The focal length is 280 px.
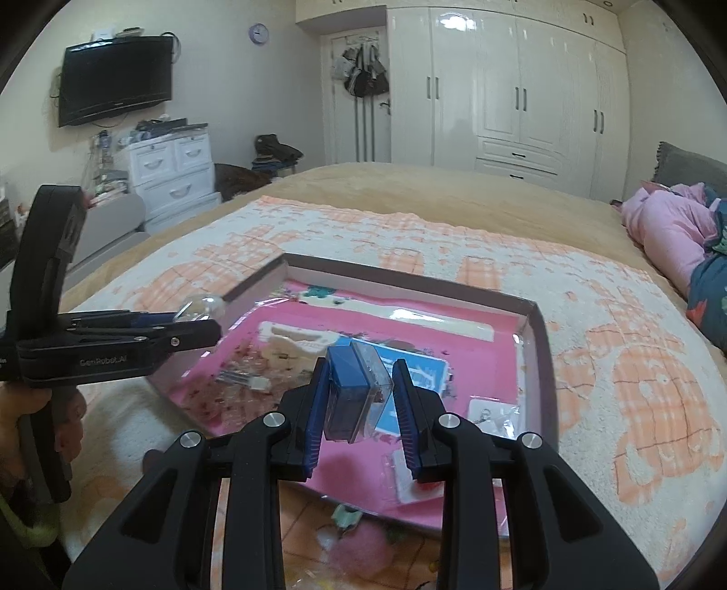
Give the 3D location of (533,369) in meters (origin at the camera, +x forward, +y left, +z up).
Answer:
(0.202, -0.149, -0.061)

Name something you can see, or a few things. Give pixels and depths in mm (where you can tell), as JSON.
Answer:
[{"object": "clear lid", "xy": [357, 390]}, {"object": "cream hair clip", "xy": [296, 345], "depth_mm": 210}, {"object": "white drawer chest", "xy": [173, 173], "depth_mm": 1114}]

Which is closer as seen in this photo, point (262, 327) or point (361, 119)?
point (262, 327)

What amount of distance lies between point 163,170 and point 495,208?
4.896ft

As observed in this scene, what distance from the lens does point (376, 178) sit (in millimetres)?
998

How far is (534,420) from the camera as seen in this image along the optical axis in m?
0.162

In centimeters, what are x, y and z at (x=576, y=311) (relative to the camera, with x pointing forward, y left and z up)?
(27.4, -27.1, -1.6)

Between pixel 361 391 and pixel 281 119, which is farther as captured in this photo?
pixel 281 119

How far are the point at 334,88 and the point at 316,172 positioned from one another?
2.364 m

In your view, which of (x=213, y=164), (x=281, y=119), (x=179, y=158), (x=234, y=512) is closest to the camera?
(x=234, y=512)

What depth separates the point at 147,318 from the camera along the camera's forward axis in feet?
0.548

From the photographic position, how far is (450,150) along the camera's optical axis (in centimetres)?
216.5

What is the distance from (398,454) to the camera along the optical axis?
160 mm

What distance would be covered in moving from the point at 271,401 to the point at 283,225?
1.391 feet

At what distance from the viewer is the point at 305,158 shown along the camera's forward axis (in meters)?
2.779

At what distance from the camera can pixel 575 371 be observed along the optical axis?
0.202 m

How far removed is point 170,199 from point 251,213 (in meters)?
0.955

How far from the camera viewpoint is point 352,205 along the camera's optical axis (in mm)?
652
